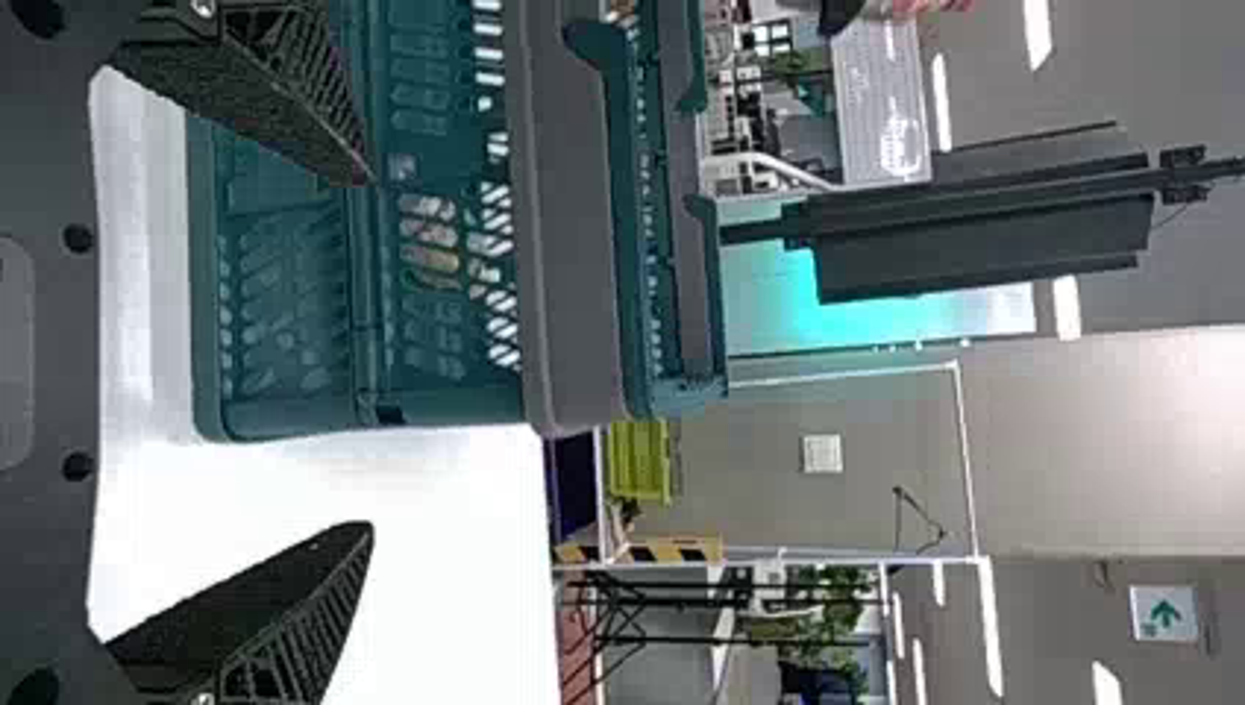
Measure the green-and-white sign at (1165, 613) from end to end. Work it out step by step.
True size ≈ 23.5 cm
Edge pixels: (1165, 586), (1165, 641)
Size in pixels = 641 - 586 = 55 px
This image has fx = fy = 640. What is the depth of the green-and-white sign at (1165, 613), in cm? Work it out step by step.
Distance from the camera = focal length · true size / size in pixels = 640 · 23.5 / 55 = 273.5 cm
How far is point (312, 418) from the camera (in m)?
0.32
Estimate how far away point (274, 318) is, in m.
0.33
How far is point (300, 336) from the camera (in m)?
0.33
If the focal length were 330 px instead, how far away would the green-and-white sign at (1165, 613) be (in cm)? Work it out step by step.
Distance from the camera = focal length · true size / size in pixels = 330 · 23.5 / 55 = 141.0 cm
